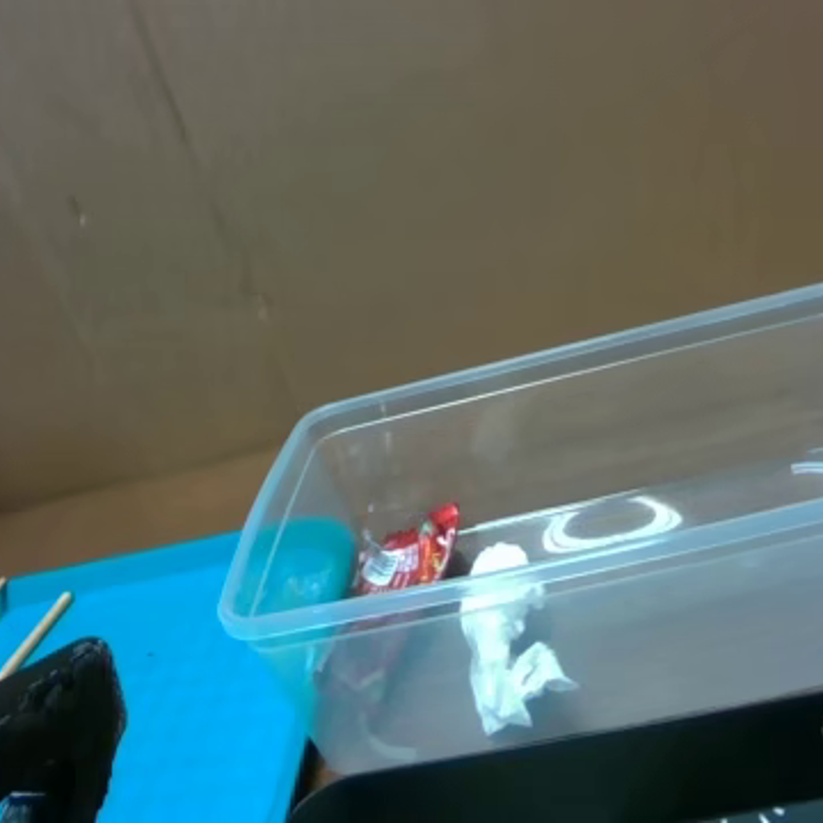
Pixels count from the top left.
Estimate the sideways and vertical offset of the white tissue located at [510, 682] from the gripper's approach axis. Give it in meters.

Right by 0.015 m, down by 0.146 m.

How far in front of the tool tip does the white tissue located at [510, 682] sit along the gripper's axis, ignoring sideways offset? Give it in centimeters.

About 14.7 cm.

